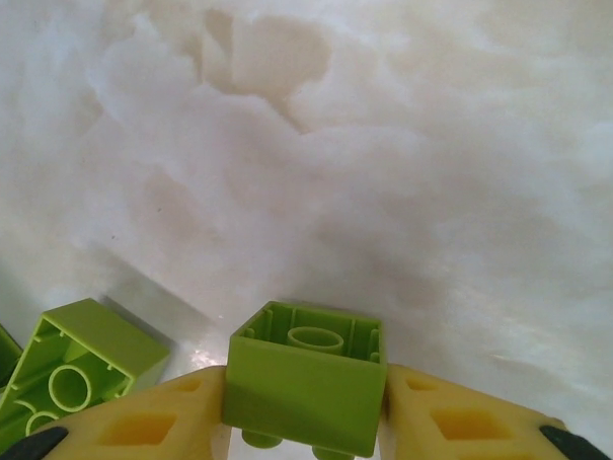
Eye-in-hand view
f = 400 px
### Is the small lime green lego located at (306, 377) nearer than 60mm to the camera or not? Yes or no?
No

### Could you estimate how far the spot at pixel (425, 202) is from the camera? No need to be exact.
109mm

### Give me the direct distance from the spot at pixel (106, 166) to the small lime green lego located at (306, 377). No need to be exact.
91mm

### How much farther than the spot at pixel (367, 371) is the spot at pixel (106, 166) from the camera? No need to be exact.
47mm

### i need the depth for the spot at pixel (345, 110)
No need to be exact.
111mm

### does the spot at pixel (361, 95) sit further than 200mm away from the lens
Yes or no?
No

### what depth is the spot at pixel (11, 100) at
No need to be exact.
128mm

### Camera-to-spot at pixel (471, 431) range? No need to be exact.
71mm

